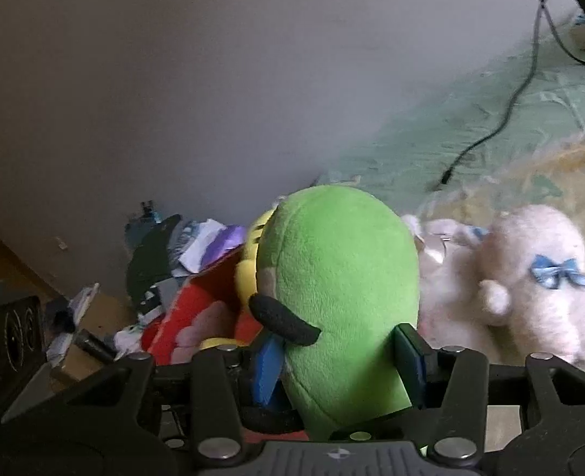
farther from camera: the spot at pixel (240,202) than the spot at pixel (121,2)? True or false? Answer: true
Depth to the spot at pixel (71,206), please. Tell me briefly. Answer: The depth of the spot at pixel (71,206) is 145.9cm.
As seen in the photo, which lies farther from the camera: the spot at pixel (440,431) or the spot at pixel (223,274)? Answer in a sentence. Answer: Comparing the spot at pixel (440,431) with the spot at pixel (223,274), the object at greater depth is the spot at pixel (223,274).
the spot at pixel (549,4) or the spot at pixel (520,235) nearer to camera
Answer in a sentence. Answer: Measured from the camera, the closer of the spot at pixel (549,4) and the spot at pixel (520,235) is the spot at pixel (520,235).
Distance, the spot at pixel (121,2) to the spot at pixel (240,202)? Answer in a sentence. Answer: The distance separating the spot at pixel (121,2) and the spot at pixel (240,202) is roughly 59.1cm.
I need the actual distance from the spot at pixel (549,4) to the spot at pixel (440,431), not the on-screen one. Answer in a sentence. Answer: Measured in 3D, the distance from the spot at pixel (549,4) to the spot at pixel (440,431) is 65.9cm.
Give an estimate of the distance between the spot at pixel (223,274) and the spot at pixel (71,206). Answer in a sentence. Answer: Between the spot at pixel (223,274) and the spot at pixel (71,206), the distance is 125.4cm.
